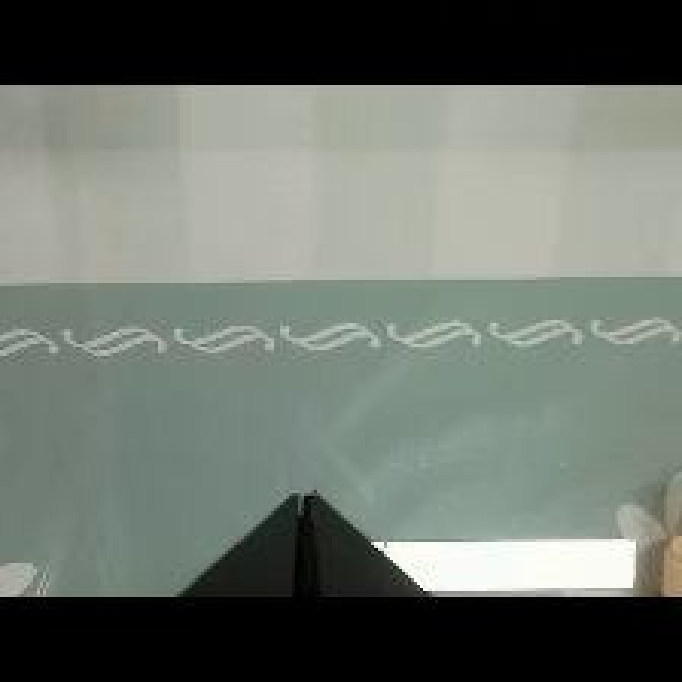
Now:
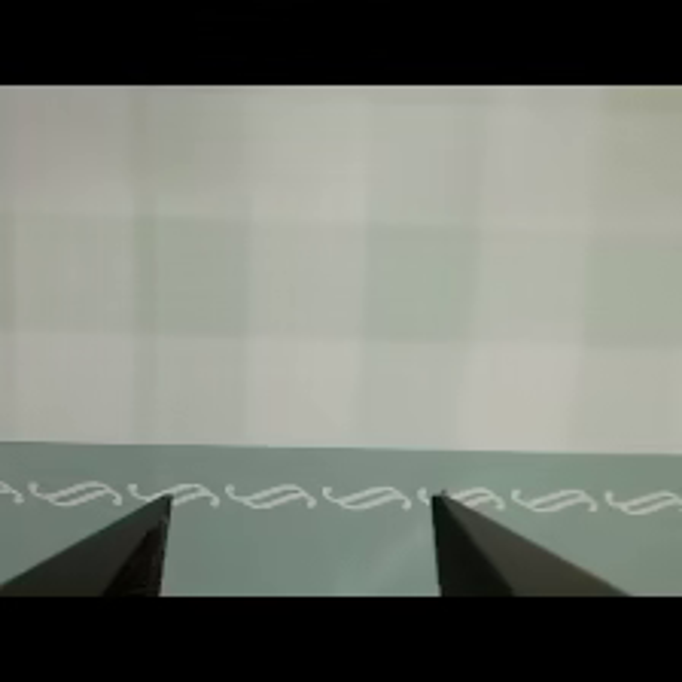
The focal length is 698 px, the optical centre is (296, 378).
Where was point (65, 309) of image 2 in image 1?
out of view
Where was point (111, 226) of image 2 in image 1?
out of view
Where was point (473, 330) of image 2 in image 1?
[442, 155]
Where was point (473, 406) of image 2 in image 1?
[443, 243]
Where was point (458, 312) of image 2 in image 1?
[425, 134]
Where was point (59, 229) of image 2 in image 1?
out of view
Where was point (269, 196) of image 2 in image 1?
out of view
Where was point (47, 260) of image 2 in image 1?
out of view
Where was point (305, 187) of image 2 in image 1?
out of view
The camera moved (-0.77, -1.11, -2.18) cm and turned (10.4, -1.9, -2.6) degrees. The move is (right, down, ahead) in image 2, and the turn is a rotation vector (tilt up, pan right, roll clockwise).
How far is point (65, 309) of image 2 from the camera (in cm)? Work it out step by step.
In image 1: out of view, so can't triangulate
Depth ≈ 26.1 cm
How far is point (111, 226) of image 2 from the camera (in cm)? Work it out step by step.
In image 1: out of view, so can't triangulate
Depth ≈ 25.6 cm
